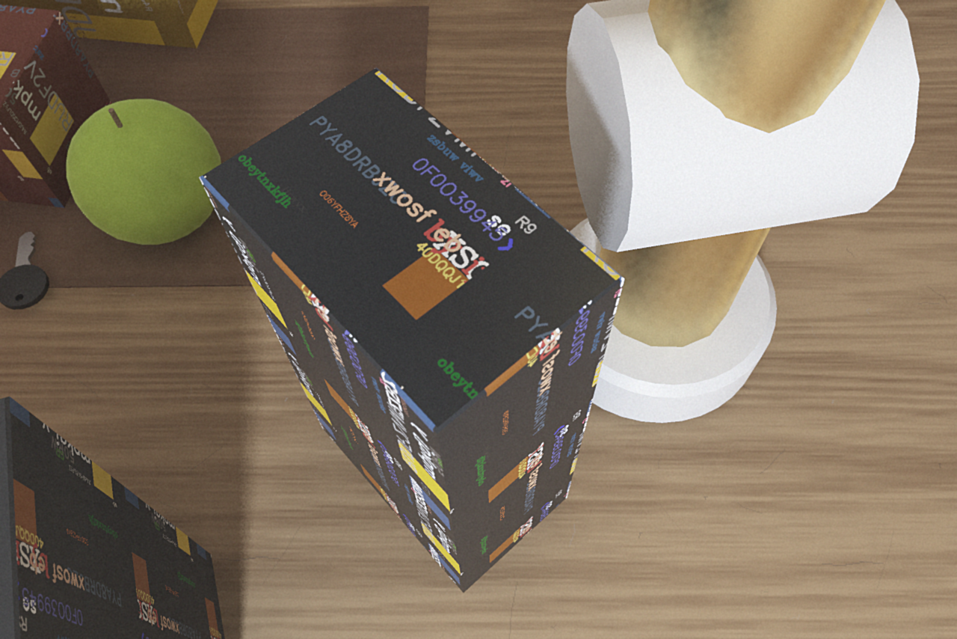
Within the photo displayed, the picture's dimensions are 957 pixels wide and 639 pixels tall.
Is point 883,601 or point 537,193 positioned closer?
point 883,601

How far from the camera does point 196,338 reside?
0.39 metres

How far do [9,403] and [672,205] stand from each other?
18.4 centimetres

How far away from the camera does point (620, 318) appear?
33.9cm

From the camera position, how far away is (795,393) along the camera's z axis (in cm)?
36.9

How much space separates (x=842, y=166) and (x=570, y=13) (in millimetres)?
300

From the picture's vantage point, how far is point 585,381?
234 mm

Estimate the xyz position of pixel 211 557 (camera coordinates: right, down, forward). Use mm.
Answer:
(-111, 99, 336)

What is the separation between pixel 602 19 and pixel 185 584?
0.777ft

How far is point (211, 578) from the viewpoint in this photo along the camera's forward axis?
1.071 ft

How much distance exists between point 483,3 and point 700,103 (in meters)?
0.32

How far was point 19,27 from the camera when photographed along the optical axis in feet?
1.30

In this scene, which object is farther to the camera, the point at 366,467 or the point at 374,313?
the point at 366,467

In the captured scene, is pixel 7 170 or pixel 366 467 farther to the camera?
pixel 7 170

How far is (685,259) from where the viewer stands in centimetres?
28.5

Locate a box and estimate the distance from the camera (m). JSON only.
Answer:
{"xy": [423, 313], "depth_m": 0.189}

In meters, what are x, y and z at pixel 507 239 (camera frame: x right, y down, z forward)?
(0.007, -0.020, 0.199)

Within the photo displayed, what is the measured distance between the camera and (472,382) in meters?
0.18
